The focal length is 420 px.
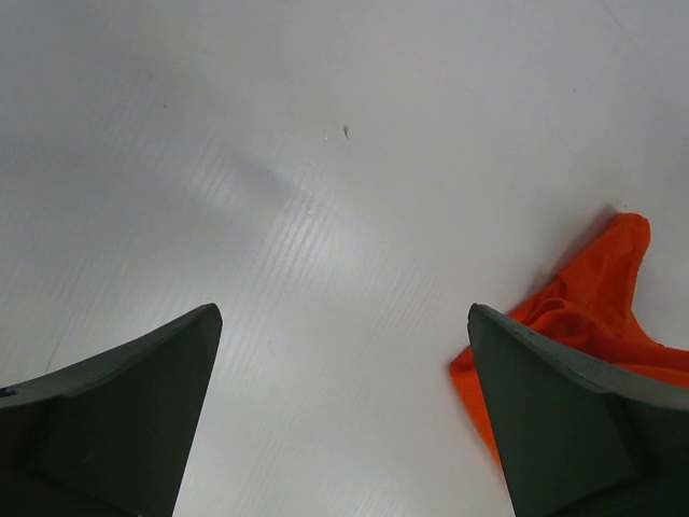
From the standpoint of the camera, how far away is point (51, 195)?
19.3cm

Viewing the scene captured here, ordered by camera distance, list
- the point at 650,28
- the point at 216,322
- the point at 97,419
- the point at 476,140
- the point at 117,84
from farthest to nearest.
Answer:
the point at 650,28 > the point at 476,140 > the point at 117,84 > the point at 216,322 > the point at 97,419

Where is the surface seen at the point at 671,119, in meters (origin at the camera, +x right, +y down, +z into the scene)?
(0.268, -0.121, 0.346)

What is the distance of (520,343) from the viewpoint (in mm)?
106

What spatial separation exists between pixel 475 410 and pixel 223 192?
0.816 ft

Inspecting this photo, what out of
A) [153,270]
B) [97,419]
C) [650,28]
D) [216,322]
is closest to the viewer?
[97,419]

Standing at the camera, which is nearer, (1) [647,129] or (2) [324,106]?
(2) [324,106]

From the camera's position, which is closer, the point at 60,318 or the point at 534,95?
the point at 60,318

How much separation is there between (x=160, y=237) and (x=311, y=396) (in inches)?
5.48

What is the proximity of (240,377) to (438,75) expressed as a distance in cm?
21.8

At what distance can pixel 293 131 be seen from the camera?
22.8 cm

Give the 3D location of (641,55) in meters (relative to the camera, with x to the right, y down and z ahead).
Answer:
(0.220, -0.157, 0.313)

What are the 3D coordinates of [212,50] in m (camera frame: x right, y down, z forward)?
(-0.065, -0.104, 0.203)

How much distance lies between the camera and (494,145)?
283mm

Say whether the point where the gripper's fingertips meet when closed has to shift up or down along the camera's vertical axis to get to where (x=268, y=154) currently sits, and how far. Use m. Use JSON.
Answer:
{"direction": "up", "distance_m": 0.077}

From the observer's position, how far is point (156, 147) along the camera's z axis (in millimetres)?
205

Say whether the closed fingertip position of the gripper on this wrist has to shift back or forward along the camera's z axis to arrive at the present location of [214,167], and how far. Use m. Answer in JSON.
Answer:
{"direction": "forward", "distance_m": 0.068}

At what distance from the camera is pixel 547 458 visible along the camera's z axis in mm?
91

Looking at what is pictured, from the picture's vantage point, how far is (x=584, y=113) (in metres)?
0.31

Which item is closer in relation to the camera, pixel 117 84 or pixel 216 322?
pixel 216 322

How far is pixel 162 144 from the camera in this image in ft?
0.67

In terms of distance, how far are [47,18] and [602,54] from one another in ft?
1.10

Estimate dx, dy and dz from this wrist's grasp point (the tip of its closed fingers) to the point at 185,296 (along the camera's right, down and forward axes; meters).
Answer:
(-0.087, 0.000, 0.080)

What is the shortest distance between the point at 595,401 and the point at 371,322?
21.1cm

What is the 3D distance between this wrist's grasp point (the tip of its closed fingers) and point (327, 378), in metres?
0.14

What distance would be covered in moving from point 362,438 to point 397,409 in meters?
0.03

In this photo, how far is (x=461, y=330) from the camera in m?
0.32
